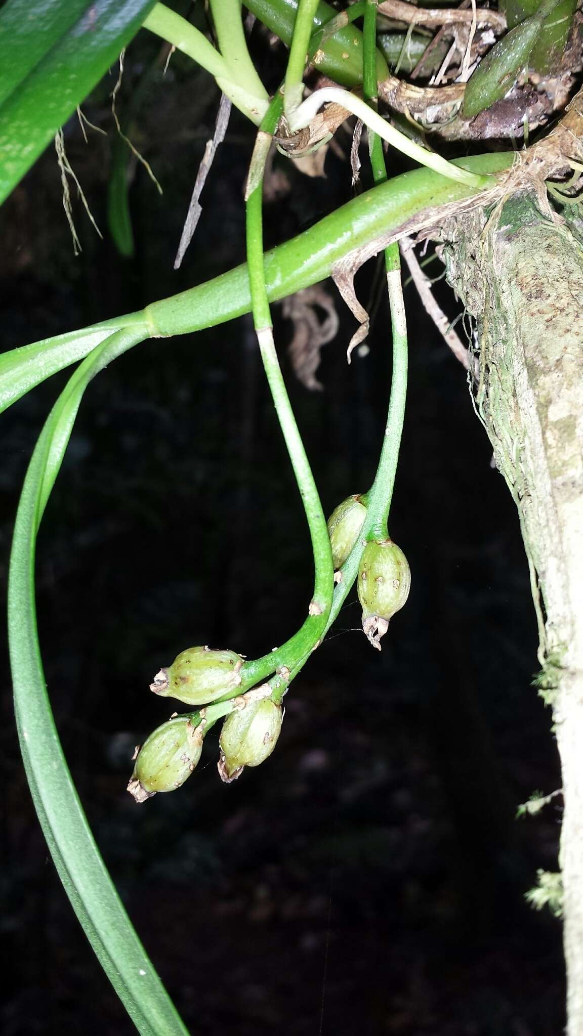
[request] How wide must the gripper open to fit around the green leaf @ 119,202 (cm)?
[reply] 0.7
[request] Decide: the ribbed seed capsule @ 382,587 or the cluster of seed capsules, larger in actual size.
[reply] cluster of seed capsules
[request] camera to the green leaf @ 119,202 distance pls
In cm, please.
[reply] 28.6
[request] Which one is less deep in the scene, the thin dried twig @ 201,178 or the cluster of seed capsules?
[reply] cluster of seed capsules
